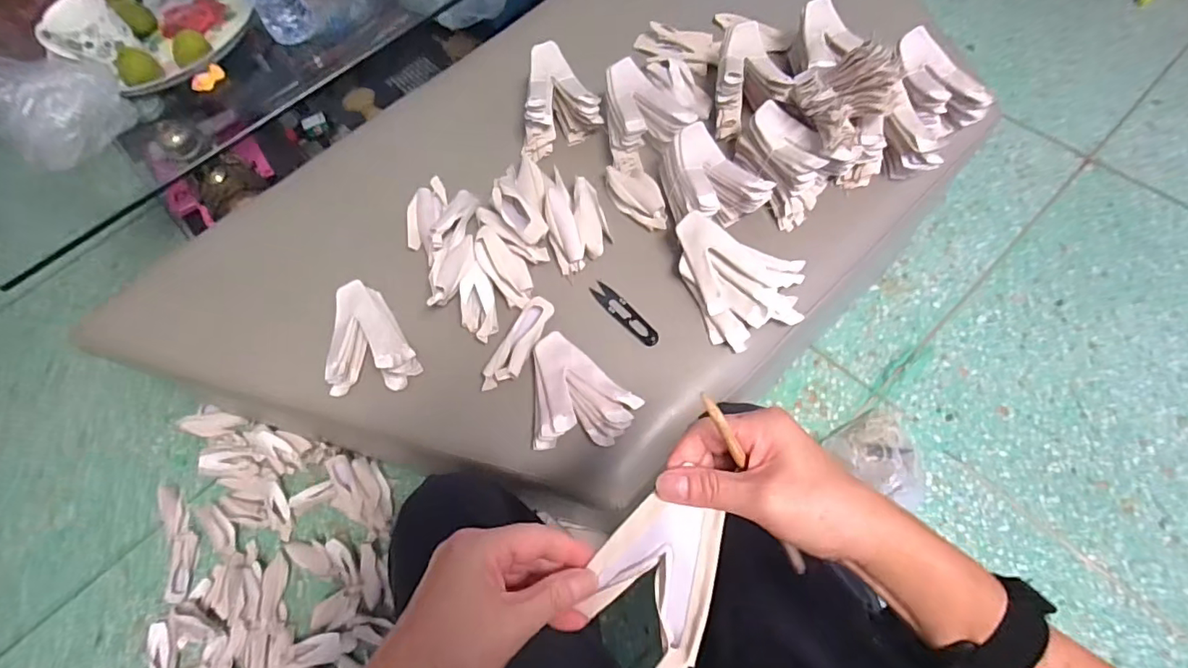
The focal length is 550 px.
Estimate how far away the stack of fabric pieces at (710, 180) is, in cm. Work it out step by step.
Opposite edges: (673, 136), (759, 208)
Real size ≈ 13.2 cm
Size in the image = √((759 - 673)² + (208 - 136)²) = 112 px
Distance = focal length · real size / size in the image = 550 · 13.2 / 112 = 64.8 cm
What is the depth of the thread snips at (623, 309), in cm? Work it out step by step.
Opposite edges: (592, 286), (657, 344)
Real size ≈ 9.8 cm
Size in the image = √((657 - 592)² + (344 - 286)²) = 87 px
Distance = focal length · real size / size in the image = 550 · 9.8 / 87 = 62.0 cm
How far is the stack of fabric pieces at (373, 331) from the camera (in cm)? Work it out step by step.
Opposite edges: (346, 284), (346, 394)
Real size ≈ 12.1 cm
Size in the image = 394 - 284 = 110 px
Distance = focal length · real size / size in the image = 550 · 12.1 / 110 = 60.5 cm
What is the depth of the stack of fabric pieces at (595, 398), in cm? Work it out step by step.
Opposite edges: (552, 331), (551, 448)
Real size ≈ 12.0 cm
Size in the image = √((552 - 551)² + (448 - 331)²) = 117 px
Distance = focal length · real size / size in the image = 550 · 12.0 / 117 = 56.4 cm
